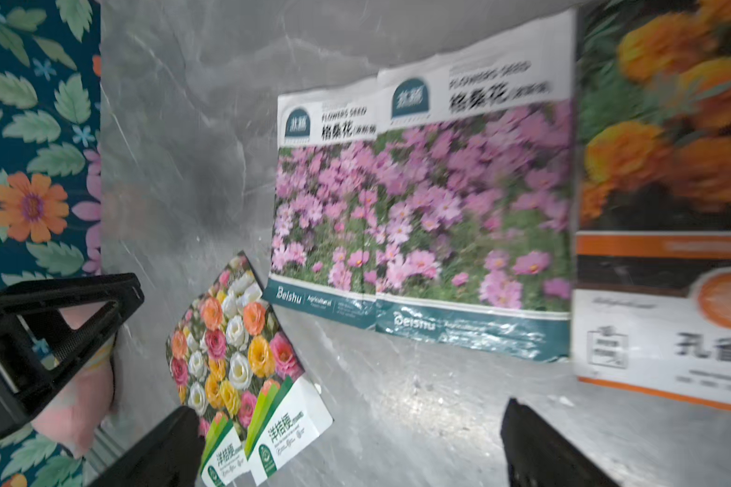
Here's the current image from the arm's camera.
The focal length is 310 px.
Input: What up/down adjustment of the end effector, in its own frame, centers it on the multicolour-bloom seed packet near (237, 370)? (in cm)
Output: 16.6 down
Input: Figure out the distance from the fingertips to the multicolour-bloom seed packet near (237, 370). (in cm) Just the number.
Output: 26.2
